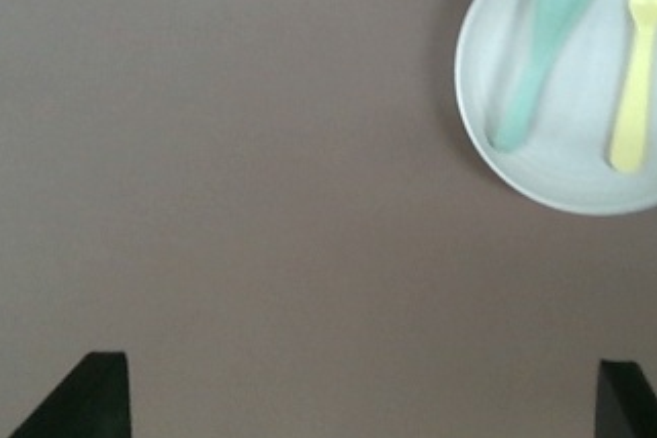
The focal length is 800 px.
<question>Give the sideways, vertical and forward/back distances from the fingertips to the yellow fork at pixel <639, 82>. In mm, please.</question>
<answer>164 millimetres to the right, then 44 millimetres up, then 384 millimetres forward</answer>
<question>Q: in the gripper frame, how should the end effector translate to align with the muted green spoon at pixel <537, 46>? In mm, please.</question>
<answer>94 millimetres to the right, then 69 millimetres up</answer>
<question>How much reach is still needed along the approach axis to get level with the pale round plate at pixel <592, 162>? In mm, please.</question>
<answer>400 millimetres</answer>
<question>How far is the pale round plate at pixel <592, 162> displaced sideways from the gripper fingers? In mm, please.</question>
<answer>136 millimetres to the right</answer>
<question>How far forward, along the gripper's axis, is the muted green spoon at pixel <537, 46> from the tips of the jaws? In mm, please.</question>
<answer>385 millimetres</answer>
